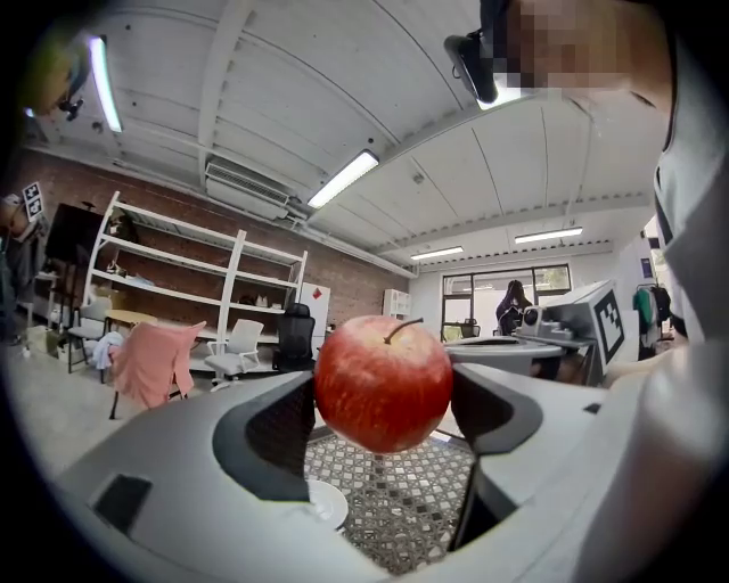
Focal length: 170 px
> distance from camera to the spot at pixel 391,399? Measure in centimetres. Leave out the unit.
8
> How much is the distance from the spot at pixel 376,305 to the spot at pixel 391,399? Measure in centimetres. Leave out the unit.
441
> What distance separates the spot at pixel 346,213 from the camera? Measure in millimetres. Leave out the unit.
2839
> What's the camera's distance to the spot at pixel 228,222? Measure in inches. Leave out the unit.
82
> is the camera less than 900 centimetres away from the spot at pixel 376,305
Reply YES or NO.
YES.
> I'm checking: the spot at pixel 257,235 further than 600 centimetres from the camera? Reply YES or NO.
NO.
